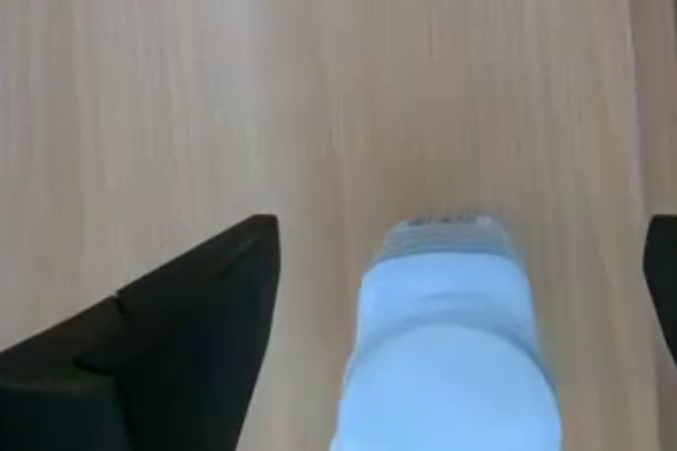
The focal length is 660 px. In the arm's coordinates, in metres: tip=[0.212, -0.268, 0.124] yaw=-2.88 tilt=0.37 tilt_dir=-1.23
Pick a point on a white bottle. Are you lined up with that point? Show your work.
White bottle: pixel (445, 389)
Spot straight below the gripper: (448, 217)
Error right in the image ≈ -0.002 m
Error up in the image ≈ -0.024 m
Image right, in the arm's axes = (cos(yaw), sin(yaw)) = (cos(-2.88), sin(-2.88)) = (-0.966, -0.259)
Image up, in the arm's axes = (-sin(yaw), cos(yaw)) = (0.259, -0.966)
Move = error right * image right + error up * image up = -0.002 * (-0.966, -0.259) + (-0.024) * (0.259, -0.966) = (-0.004, 0.024) m
Target = tip + move = (0.212, -0.268) + (-0.004, 0.024) = (0.208, -0.244) m
Length of the move = sqrt((-0.004)^2 + 0.024^2) = 0.024 m
Lined up (within 0.02 m)? 0.024 >= 0.02, so no
